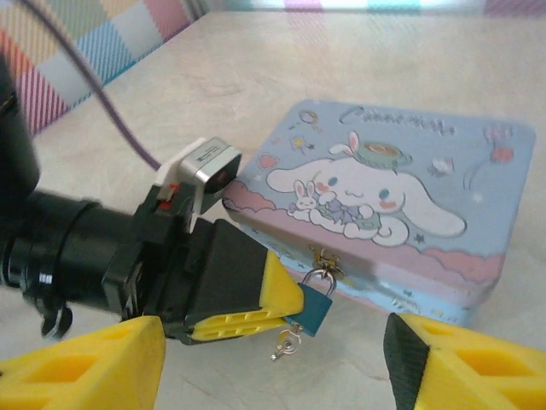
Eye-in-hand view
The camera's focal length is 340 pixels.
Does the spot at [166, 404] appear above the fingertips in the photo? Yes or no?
No.

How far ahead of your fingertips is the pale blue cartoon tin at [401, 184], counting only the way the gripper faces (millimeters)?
Depth-wise, along the approach, the pale blue cartoon tin at [401, 184] lies in front of the fingers by 123 mm.

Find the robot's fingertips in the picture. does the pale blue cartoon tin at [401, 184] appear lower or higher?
In the picture, the pale blue cartoon tin at [401, 184] appears higher than the robot's fingertips.

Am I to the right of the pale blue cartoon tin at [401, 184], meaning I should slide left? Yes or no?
No.

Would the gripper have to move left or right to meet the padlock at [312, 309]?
To line up with the padlock at [312, 309], the gripper must shift right.

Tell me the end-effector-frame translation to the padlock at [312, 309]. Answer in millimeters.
Using the gripper's own axes, the move from the fingertips to the padlock at [312, 309] is 24 mm right, 70 mm down and 83 mm forward.

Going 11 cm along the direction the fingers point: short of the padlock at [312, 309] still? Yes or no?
No.

